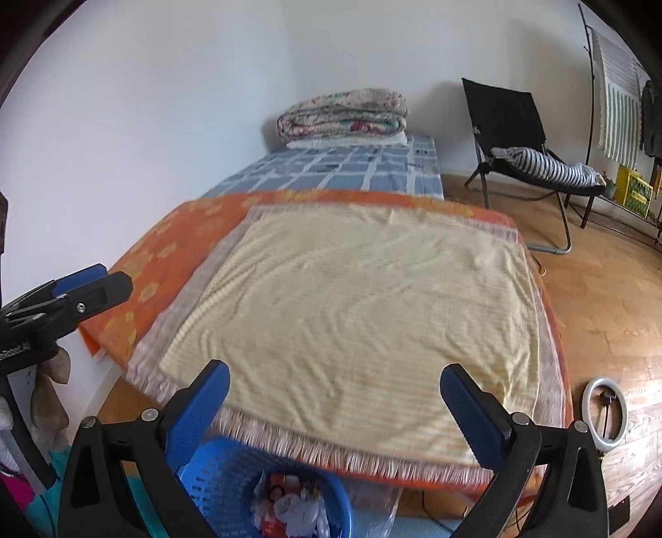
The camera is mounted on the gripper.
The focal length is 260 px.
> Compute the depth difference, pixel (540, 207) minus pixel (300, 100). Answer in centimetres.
-32.9
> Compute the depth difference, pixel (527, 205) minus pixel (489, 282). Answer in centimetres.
85.9
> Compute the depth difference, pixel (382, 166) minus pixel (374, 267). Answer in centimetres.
50.1
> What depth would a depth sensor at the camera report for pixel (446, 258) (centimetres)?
41.8
